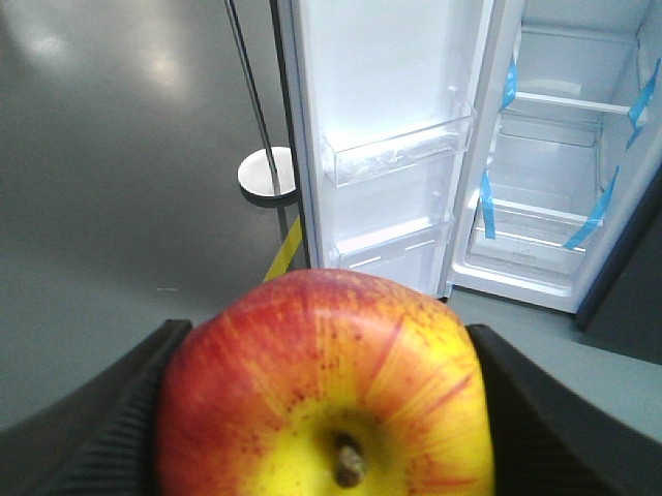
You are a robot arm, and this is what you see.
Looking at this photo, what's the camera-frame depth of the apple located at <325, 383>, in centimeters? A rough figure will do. 9
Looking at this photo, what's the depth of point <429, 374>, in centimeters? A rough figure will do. 9
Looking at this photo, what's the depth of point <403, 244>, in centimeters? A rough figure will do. 119
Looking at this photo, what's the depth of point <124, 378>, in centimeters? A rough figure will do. 9
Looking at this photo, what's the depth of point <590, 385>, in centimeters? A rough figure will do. 134
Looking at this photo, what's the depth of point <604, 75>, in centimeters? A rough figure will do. 139
